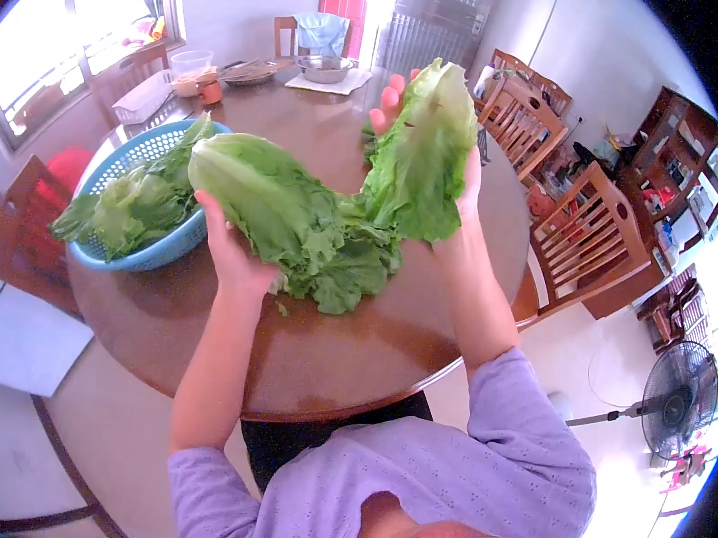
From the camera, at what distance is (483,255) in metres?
0.276

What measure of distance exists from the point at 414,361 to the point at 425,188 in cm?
25.7

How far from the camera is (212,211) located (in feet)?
0.780

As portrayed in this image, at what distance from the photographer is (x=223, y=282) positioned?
0.862 feet

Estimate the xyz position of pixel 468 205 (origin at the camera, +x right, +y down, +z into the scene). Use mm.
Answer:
(108, -63, 250)

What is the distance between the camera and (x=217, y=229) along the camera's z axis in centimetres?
24.6

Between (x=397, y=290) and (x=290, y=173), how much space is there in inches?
8.92

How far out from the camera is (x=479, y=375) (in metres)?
0.303

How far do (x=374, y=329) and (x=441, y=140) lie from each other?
26.6cm

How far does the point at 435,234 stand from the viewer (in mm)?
245

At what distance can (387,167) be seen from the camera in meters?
0.238

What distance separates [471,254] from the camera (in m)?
0.266

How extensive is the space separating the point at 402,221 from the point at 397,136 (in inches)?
3.18

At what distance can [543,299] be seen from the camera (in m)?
0.873

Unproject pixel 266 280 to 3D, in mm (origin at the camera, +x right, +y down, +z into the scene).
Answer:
(-103, 12, 295)

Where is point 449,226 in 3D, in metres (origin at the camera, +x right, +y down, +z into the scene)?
(0.083, -0.040, 0.241)
